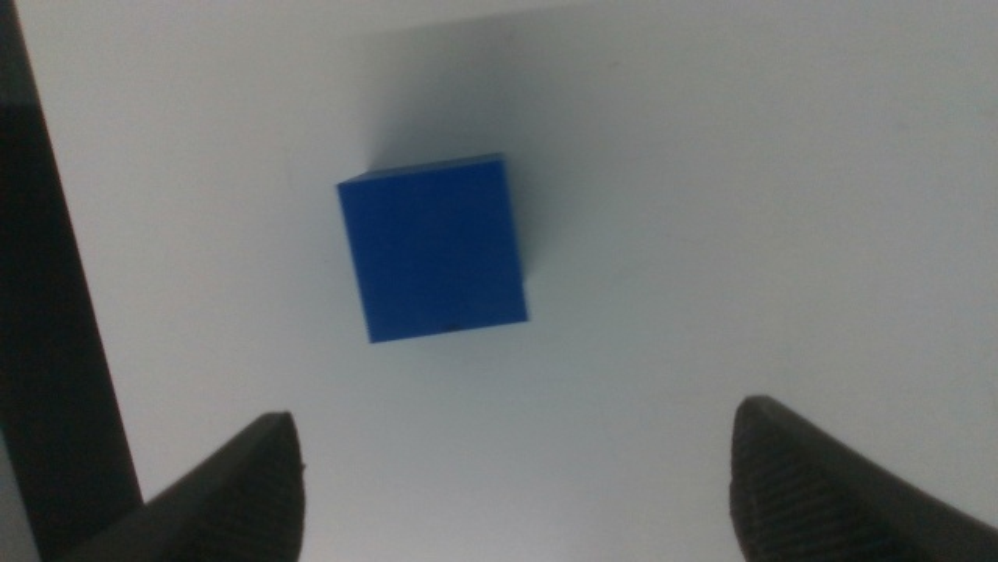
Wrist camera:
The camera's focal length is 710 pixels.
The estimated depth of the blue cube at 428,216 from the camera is 20.3 centimetres.
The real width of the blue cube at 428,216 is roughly 4.7 centimetres.
